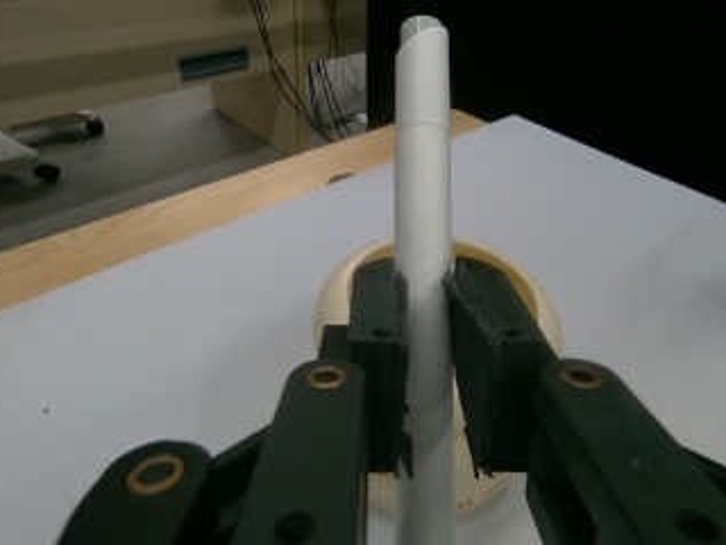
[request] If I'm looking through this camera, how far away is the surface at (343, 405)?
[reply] 6.3cm
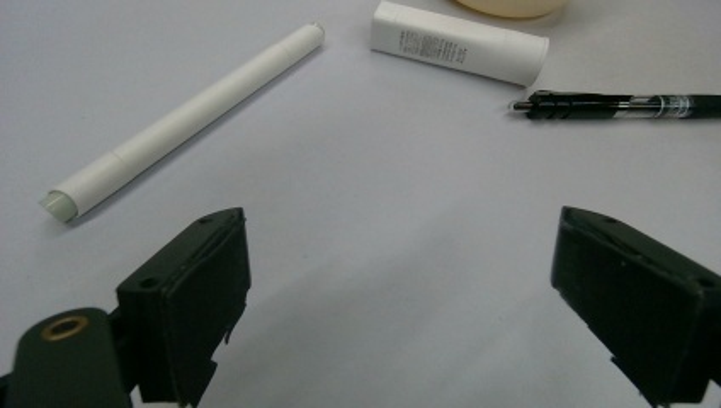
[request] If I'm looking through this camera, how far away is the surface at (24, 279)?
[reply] 12.5cm
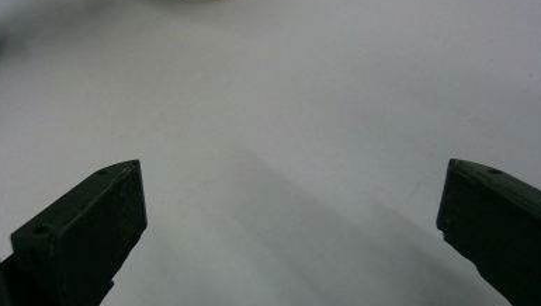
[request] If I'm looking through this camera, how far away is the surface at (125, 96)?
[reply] 19.3cm
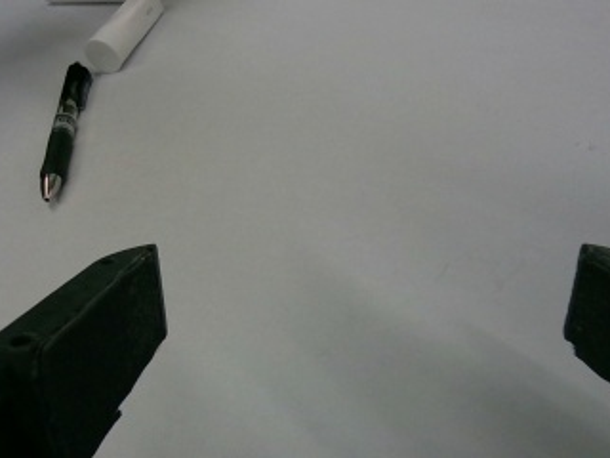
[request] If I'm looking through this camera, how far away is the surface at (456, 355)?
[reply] 12.4cm
